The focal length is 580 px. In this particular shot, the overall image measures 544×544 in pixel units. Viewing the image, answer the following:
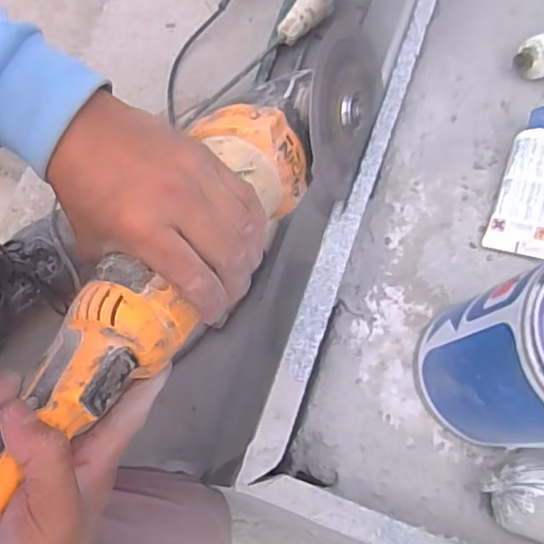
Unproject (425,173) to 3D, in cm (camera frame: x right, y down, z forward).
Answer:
(11.0, -7.1, 48.6)

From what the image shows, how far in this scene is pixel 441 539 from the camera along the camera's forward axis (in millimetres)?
350

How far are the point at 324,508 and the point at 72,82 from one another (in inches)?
10.91

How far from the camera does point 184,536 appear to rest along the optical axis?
505 millimetres

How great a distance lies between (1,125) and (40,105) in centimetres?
2.4

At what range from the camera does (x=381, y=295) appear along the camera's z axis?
17.41 inches

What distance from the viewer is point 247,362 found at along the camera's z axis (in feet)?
2.675

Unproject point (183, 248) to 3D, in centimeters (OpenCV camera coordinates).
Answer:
(-4.6, -1.1, 29.2)

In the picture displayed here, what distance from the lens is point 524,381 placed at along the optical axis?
12.36 inches

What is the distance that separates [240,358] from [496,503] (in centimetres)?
46.9

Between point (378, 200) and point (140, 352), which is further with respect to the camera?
point (378, 200)

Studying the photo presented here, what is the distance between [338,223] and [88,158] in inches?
6.91

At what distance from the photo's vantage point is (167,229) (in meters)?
0.293

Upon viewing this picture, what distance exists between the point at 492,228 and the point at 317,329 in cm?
17.1

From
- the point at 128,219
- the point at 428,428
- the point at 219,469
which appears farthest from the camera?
the point at 219,469

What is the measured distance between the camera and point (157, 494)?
53.1 cm

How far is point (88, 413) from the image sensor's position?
0.273 metres

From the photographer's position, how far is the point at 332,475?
392 millimetres

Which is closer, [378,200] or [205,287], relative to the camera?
[205,287]

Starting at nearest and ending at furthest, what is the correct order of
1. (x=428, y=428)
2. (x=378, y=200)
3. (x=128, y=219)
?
1. (x=128, y=219)
2. (x=428, y=428)
3. (x=378, y=200)

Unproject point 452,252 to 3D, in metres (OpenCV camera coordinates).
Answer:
(0.127, -0.010, 0.464)

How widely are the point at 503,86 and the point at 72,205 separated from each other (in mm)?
374

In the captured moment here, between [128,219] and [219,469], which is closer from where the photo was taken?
[128,219]
